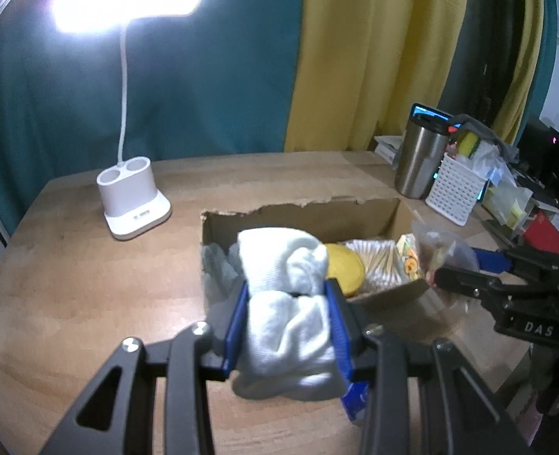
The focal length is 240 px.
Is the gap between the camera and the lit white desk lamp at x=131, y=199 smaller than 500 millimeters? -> yes
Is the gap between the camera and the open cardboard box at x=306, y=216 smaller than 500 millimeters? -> yes
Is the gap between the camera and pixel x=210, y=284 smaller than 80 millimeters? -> no
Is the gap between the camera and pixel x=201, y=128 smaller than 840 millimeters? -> yes
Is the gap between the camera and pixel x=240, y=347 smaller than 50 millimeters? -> no
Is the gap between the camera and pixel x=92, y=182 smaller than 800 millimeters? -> yes
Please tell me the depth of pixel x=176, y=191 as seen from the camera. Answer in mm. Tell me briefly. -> Roughly 389 millimeters from the viewpoint.
